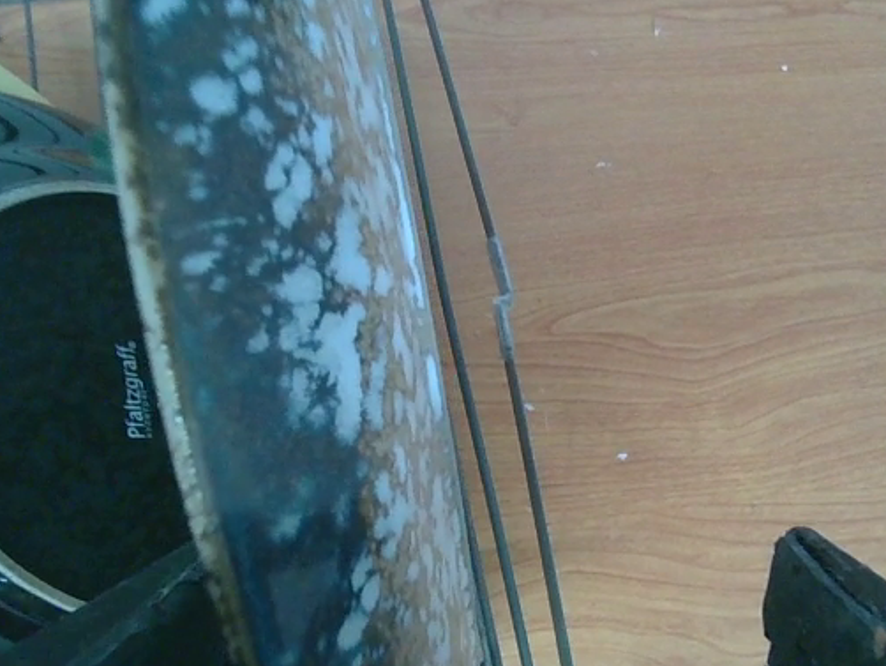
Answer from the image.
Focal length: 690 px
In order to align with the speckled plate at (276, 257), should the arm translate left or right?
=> The speckled plate at (276, 257)? left.
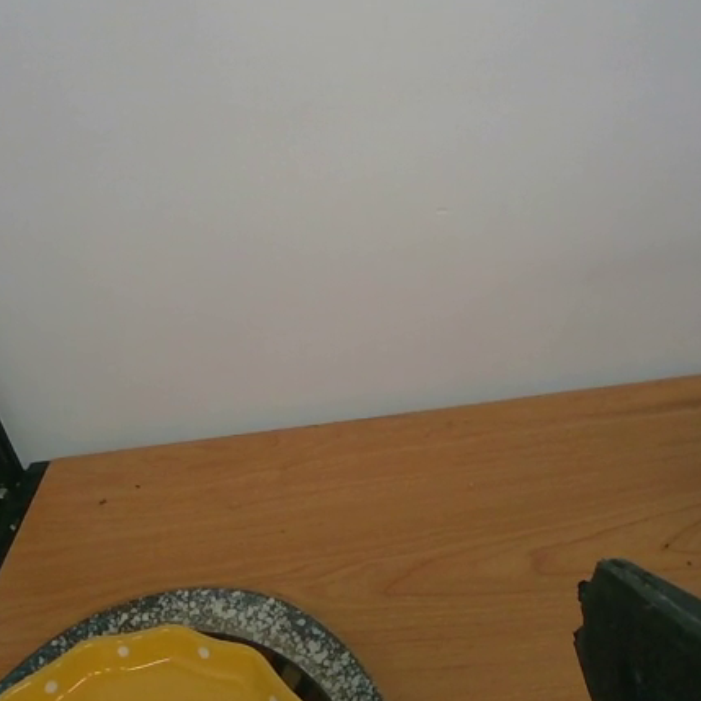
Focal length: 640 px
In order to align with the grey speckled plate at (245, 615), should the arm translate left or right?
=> The grey speckled plate at (245, 615)? left.
